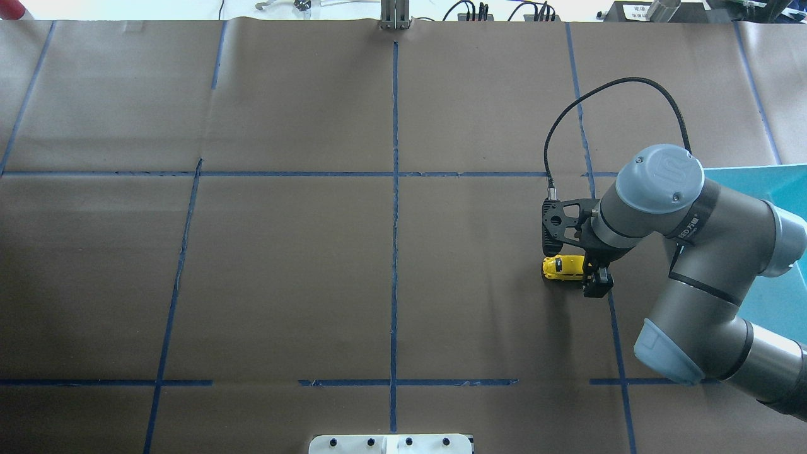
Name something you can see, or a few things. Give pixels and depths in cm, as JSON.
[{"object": "red fire extinguisher", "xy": [9, 9], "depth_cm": 114.2}, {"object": "silver metal cylinder", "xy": [659, 11], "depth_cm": 107.6}, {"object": "grey aluminium frame post", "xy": [394, 14], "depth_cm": 99.1}]
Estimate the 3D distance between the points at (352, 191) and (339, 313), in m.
0.246
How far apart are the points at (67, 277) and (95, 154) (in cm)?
25.7
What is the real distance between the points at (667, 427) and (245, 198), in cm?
86.2
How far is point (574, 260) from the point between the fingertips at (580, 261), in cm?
1.3
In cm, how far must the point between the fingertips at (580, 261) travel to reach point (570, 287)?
7.4
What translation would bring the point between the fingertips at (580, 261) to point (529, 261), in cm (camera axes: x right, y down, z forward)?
-7.2, 0.5, 6.6
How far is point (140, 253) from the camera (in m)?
0.831
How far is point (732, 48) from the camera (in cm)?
102.4
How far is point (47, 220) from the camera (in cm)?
85.6
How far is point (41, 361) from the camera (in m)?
0.760
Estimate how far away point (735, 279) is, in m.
0.466
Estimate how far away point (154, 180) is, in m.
0.890
